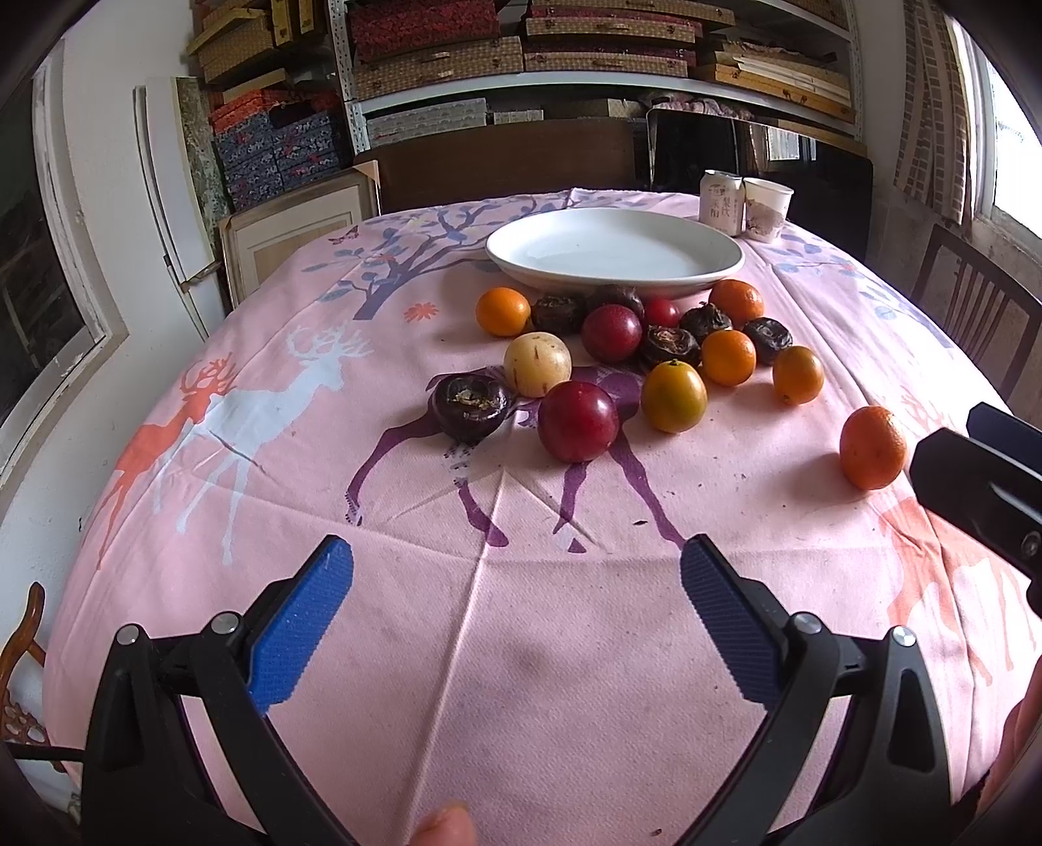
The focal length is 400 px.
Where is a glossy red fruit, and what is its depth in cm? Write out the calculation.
Location: (577, 412)
Edges: (537, 420), (619, 425)
Apparent span = sqrt((619 - 537)^2 + (425 - 420)^2) = 82 px
Physical span: about 4.0 cm
Depth = focal length * physical span / apparent span = 400 * 4.0 / 82 = 19.5 cm
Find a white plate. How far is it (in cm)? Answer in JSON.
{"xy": [570, 248], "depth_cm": 41.2}
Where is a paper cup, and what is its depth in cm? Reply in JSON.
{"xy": [765, 198], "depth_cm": 38.8}
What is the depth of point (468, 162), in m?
1.05
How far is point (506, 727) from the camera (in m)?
0.11
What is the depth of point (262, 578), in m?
0.16
